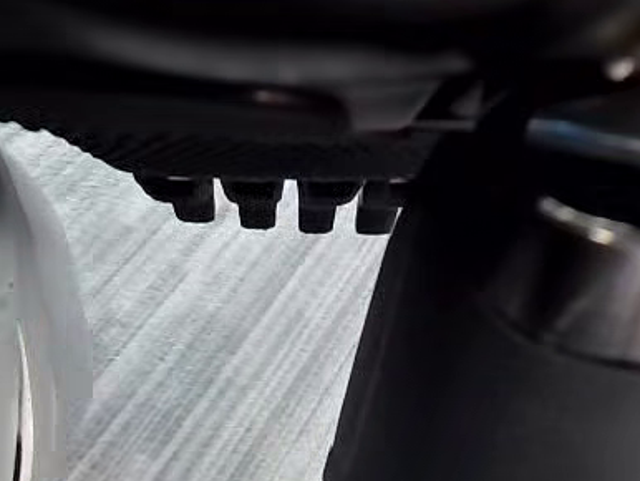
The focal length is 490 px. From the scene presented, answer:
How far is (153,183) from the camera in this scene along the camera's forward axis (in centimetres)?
12.6

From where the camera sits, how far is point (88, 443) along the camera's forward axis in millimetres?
475

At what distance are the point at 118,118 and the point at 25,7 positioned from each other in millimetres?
27

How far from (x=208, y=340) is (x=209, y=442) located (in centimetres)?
11.6

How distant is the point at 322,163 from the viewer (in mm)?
67

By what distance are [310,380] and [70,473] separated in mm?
295

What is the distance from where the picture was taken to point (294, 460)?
59.2 centimetres

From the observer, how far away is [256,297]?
2.005ft

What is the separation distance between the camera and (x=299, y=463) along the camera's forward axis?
594 mm

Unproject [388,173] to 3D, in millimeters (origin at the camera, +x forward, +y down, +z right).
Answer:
(69, -9, 9)

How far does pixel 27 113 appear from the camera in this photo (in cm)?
6.9

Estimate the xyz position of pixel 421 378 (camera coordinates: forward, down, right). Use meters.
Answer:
(0.055, 0.016, 0.012)

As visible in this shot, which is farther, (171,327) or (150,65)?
(171,327)

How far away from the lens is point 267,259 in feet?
2.066

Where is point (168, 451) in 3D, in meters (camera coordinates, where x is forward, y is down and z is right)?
(0.515, 0.233, -0.168)

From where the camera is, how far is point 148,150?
0.066 m

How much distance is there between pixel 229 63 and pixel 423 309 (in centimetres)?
3.4

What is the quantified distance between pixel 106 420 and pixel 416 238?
1.721ft

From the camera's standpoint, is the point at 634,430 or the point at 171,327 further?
the point at 171,327

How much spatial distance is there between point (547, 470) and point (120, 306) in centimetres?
53.3

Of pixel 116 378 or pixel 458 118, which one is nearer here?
pixel 458 118
